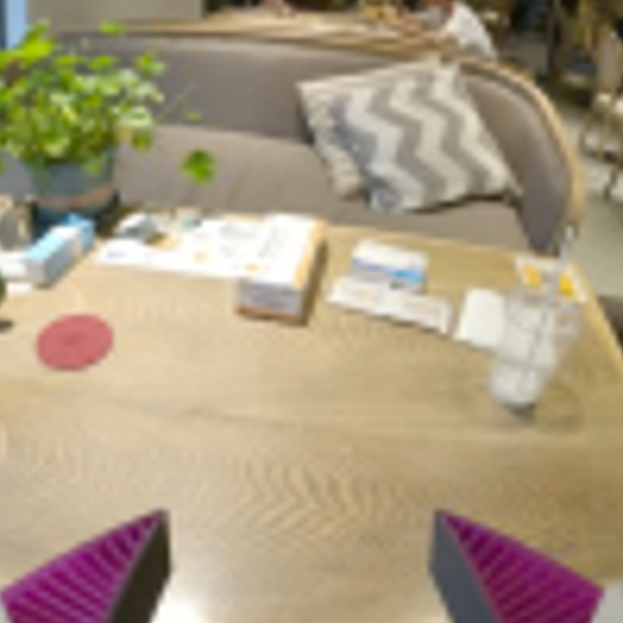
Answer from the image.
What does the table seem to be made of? Light brown wood
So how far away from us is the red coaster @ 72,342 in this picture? Approximately 0.56 metres.
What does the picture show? A wooden table holding several small boxes, a red disc, a clear cup and a potted plant stands in front of a grey sofa with a zigzag-patterned cushion, with two purple-padded gripper fingers at the bottom edge.
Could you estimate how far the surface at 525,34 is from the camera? The camera is 5.32 metres from the surface at 525,34.
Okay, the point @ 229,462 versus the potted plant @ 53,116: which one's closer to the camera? The point @ 229,462 is closer.
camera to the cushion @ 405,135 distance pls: Around 1.35 metres.
